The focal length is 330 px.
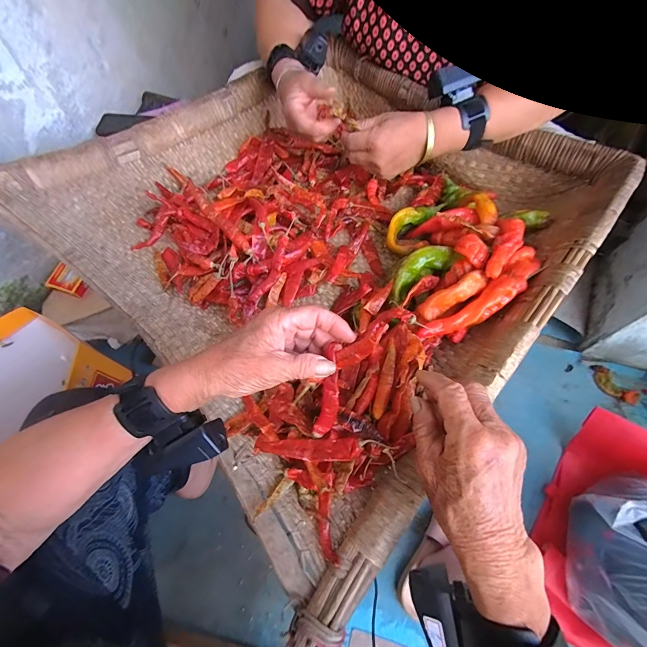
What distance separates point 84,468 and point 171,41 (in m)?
1.060

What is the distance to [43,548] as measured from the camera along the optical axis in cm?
27.0

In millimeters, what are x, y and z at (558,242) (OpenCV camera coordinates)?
(291, -98, 414)

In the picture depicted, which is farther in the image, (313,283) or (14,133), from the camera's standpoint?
(14,133)

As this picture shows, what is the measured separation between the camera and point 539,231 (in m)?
0.461

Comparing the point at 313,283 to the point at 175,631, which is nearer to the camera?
the point at 313,283

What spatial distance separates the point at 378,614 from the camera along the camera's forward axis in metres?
0.586

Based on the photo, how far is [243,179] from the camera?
1.829ft

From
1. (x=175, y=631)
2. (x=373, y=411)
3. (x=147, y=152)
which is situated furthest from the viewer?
(x=175, y=631)

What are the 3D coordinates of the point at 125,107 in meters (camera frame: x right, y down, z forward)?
(-0.467, -0.504, 0.796)

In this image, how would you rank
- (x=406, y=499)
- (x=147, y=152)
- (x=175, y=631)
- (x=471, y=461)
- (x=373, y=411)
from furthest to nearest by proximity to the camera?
(x=175, y=631) → (x=147, y=152) → (x=373, y=411) → (x=406, y=499) → (x=471, y=461)

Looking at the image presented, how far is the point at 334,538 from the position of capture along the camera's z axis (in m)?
0.294

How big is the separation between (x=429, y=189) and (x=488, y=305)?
0.279m

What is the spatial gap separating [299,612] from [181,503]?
0.494 m

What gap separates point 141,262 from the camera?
471 millimetres

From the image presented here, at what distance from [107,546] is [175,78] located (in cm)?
110.4

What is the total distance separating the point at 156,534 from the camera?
62.5 cm

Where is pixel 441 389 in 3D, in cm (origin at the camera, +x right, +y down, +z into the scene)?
(8.8, 5.0, 24.1)

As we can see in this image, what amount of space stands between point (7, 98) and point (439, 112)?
0.689 metres

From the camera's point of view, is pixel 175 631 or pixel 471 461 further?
pixel 175 631

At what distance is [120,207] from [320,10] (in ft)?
1.472

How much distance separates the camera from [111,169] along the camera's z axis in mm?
472

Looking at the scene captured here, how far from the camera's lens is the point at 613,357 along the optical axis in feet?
2.666
